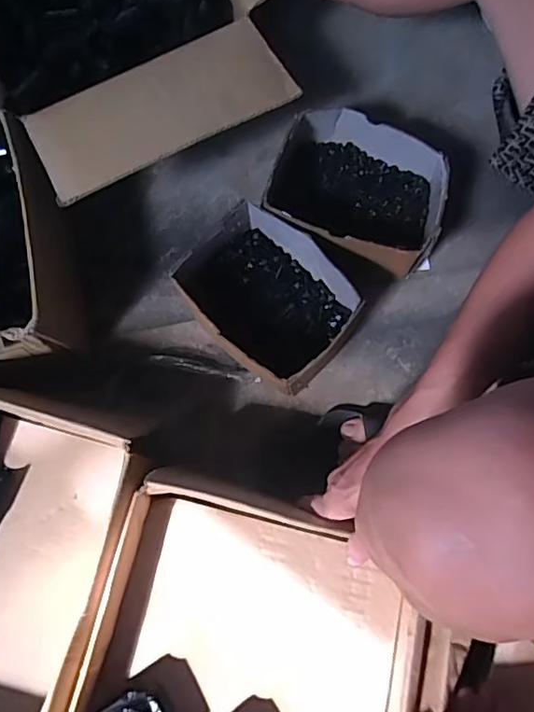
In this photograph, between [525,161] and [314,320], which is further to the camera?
[314,320]

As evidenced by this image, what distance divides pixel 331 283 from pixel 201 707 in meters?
0.445

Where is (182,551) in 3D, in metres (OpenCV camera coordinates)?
(-0.083, 0.187, 0.576)

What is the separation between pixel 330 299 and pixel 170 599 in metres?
0.373

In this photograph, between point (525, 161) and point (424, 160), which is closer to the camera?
point (525, 161)

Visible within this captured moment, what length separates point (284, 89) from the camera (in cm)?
61.3

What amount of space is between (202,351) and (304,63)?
1.427 ft

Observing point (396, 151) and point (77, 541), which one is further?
point (396, 151)

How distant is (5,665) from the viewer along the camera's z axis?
56.2 centimetres

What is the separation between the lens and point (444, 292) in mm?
711

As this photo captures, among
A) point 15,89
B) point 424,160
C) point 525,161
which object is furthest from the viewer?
point 424,160

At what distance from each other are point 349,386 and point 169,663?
34.1 cm

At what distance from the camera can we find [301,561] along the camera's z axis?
0.580 metres

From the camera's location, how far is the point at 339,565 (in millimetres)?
579

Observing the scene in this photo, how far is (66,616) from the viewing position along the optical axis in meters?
0.566

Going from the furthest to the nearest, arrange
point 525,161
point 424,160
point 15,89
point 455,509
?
point 424,160 > point 15,89 > point 525,161 > point 455,509

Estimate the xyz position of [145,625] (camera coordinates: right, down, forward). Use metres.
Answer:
(-0.115, 0.252, 0.565)

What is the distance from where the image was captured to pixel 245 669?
0.561 m

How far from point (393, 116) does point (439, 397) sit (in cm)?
49.0

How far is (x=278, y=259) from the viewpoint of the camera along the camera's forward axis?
27.81 inches

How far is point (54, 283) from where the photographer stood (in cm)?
66.6

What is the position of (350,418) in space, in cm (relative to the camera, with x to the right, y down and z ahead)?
(9.9, 7.0, 67.6)

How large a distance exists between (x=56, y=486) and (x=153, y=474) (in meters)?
0.118
